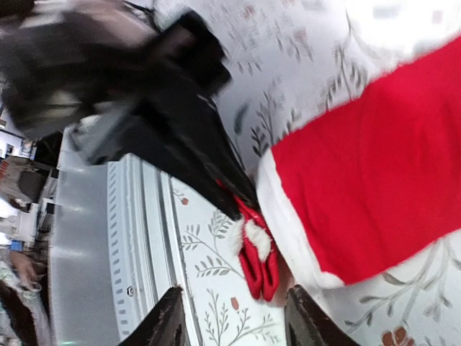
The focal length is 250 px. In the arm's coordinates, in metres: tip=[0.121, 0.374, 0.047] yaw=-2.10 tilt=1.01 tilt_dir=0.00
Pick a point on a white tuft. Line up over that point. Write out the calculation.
White tuft: at (256, 234)
Where the gripper would land: (263, 291)
Offset right in the image ≈ -0.002 m
Offset up in the image ≈ 0.029 m
Image right, in the arm's axes = (cos(yaw), sin(yaw)) = (cos(-2.10), sin(-2.10)) = (-0.505, -0.863)
Image up, in the arm's axes = (-sin(yaw), cos(yaw)) = (0.863, -0.505)
Move = offset right × image right + offset up × image up = -0.002 × (-0.505, -0.863) + 0.029 × (0.863, -0.505) = (0.026, -0.013) m
Goal = tip + move = (0.121, 0.374) + (0.026, -0.013) = (0.147, 0.361) m
Distance to move = √(0.026² + (-0.013)²) = 0.029 m
Already lined up (within 0.02 m)? 0.029 ≥ 0.02, so no
